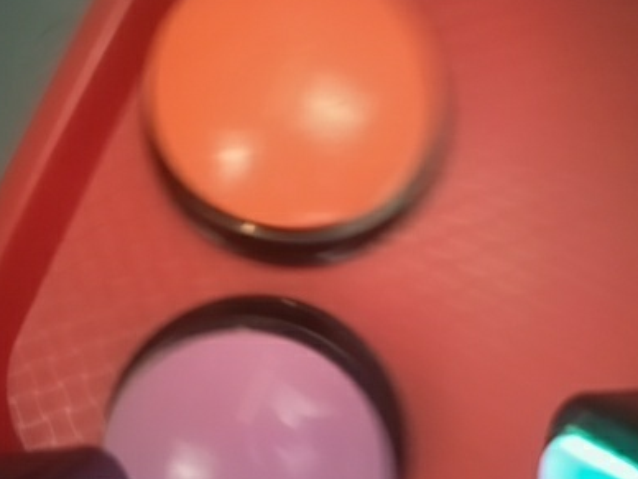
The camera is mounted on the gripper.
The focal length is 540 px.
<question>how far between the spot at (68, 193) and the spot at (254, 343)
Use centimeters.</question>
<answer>7.9 centimeters.</answer>
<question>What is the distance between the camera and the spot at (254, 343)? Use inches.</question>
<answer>5.0 inches.</answer>
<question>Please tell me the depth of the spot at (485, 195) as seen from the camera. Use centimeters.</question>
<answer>16.7 centimeters.</answer>
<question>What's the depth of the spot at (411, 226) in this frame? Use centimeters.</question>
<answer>16.7 centimeters.</answer>
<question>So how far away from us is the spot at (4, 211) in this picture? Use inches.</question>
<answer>5.9 inches.</answer>
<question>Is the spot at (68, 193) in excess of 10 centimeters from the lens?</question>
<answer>Yes.</answer>
